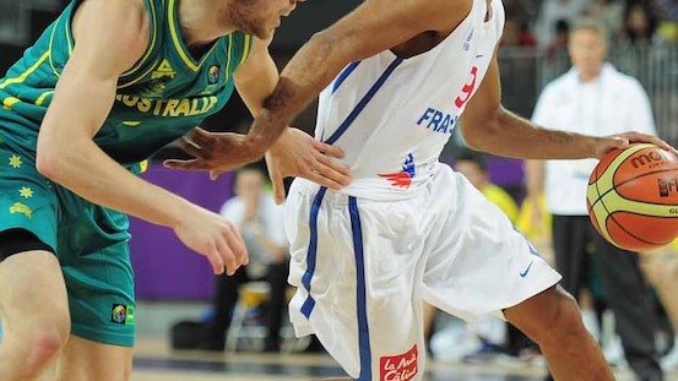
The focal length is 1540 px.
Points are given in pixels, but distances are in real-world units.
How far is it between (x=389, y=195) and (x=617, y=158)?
83cm

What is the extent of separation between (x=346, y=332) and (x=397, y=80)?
81cm

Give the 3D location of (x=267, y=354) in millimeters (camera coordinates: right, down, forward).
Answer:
(-528, 1218, 11472)

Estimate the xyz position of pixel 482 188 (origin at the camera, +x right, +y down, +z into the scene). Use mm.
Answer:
(1059, -18, 11424)

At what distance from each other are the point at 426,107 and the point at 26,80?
3.98ft

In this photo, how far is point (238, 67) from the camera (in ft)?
14.4

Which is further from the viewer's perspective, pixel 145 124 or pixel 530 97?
pixel 530 97

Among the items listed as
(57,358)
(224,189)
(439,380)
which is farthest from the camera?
(224,189)

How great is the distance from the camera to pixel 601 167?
514 cm

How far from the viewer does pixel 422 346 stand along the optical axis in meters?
4.84

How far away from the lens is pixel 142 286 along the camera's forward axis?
43.0 ft

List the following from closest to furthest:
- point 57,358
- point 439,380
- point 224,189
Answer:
1. point 57,358
2. point 439,380
3. point 224,189

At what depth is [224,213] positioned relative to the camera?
39.0ft

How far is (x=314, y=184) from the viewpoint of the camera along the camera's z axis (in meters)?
4.86

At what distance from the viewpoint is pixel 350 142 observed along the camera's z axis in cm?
479

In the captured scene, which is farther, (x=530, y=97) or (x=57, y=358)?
(x=530, y=97)

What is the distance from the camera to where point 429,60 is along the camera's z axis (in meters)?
4.68

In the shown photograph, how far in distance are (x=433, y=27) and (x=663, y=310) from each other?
6679 mm

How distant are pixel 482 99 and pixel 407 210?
1.98ft

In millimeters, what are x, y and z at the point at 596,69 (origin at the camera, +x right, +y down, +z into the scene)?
(1504, -709, 9031)

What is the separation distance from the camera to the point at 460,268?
4.92m

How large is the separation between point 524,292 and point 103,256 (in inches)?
52.1

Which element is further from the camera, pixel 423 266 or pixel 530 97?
pixel 530 97
